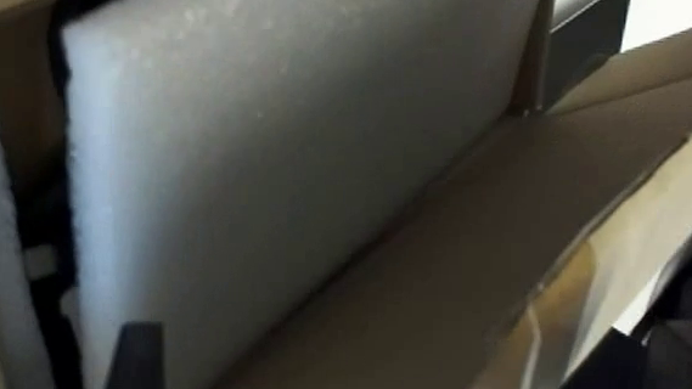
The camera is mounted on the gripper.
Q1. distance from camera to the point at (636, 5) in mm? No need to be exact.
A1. 580 millimetres

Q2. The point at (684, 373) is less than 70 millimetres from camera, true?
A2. no

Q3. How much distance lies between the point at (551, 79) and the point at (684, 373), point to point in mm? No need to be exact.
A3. 355 millimetres

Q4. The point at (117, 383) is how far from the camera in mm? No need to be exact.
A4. 127 millimetres

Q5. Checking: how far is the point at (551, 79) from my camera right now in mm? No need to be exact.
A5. 492 millimetres

